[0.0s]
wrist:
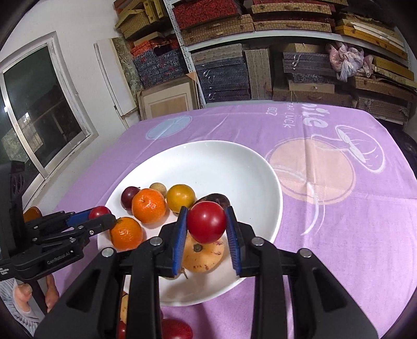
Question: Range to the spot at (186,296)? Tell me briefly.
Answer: Looks like 4.3 inches.

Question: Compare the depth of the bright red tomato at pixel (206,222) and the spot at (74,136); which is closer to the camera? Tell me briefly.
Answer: The bright red tomato at pixel (206,222) is closer.

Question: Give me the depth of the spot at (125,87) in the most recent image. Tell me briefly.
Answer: Depth: 49.6 inches.

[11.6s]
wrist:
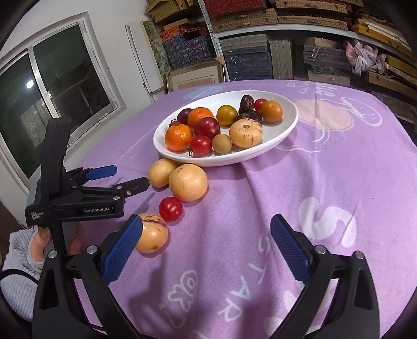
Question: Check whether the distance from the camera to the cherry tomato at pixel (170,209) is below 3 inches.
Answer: No

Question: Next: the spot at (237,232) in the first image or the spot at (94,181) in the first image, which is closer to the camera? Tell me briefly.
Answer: The spot at (237,232) in the first image is closer to the camera.

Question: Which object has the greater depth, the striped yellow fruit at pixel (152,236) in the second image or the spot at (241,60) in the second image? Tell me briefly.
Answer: I think the spot at (241,60) in the second image.

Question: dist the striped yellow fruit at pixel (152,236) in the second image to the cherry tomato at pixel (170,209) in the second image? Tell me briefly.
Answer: About 1.5 inches.

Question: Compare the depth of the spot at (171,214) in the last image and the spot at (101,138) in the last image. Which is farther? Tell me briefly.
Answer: I think the spot at (101,138) in the last image.

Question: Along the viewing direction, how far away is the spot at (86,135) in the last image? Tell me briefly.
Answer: 40.8 inches.

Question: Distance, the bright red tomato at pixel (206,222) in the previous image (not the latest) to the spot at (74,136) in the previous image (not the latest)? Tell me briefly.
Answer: I get 59.2 inches.

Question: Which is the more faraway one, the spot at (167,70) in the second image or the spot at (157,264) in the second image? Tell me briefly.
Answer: The spot at (167,70) in the second image, it's more distant.

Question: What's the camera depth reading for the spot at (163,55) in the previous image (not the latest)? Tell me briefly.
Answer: Approximately 43.7 inches.

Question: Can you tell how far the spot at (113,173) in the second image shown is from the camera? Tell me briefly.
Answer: Depth: 9.9 inches.

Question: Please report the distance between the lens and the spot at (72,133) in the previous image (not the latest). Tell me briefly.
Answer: It's roughly 39.4 inches from the lens.

